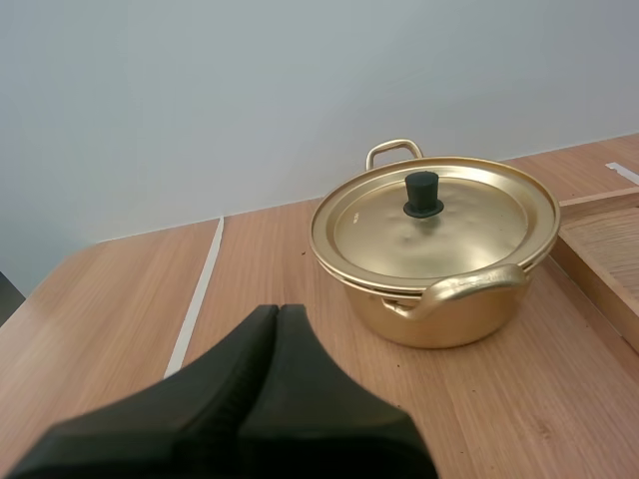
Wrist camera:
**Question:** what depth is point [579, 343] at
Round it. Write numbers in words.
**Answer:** ten inches

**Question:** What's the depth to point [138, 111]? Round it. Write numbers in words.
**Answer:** seventeen inches

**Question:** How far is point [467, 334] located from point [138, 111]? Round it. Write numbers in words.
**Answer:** sixteen inches

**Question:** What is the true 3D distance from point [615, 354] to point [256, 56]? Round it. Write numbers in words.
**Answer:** sixteen inches

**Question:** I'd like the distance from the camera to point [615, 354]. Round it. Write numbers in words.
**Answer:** nine inches

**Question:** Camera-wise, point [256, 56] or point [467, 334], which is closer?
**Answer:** point [467, 334]

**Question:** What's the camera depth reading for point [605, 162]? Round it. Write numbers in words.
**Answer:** seventeen inches

